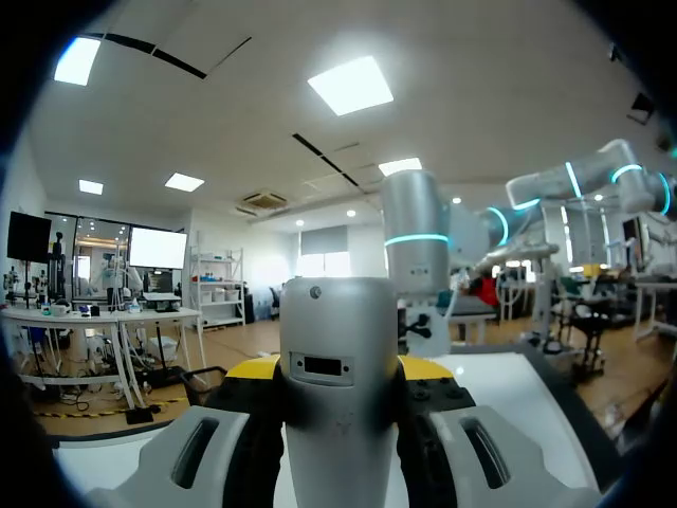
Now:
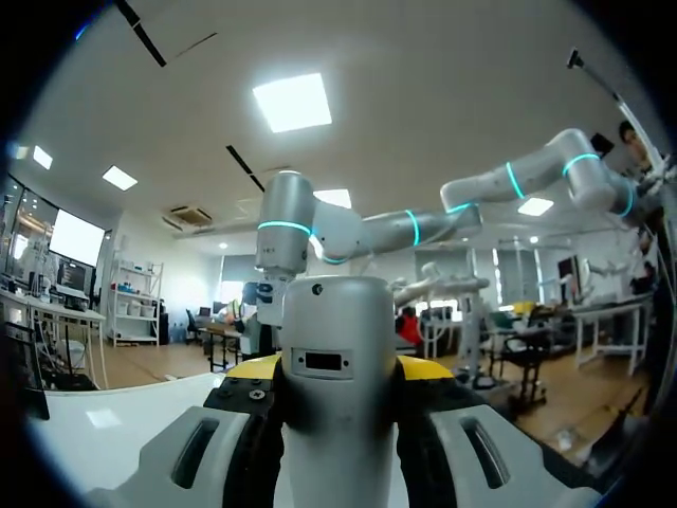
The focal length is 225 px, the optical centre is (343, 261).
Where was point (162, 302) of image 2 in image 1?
[245, 284]
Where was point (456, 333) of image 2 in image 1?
[530, 295]
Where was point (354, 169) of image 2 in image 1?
[422, 139]
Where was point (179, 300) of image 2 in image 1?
[261, 279]
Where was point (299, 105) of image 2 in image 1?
[359, 87]
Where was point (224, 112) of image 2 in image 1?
[283, 105]
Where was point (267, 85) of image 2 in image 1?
[321, 74]
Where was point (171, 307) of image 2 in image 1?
[254, 287]
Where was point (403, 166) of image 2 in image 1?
[468, 132]
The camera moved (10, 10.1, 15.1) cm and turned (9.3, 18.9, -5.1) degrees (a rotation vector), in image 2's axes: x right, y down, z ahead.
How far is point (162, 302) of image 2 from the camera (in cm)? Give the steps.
Same point in image 1: (245, 284)
Lens distortion: too large to triangulate
Depth by eye ≈ 377.2 cm
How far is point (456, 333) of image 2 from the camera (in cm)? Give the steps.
Same point in image 1: (530, 295)
Lens distortion: too large to triangulate
Depth by eye ≈ 439.1 cm
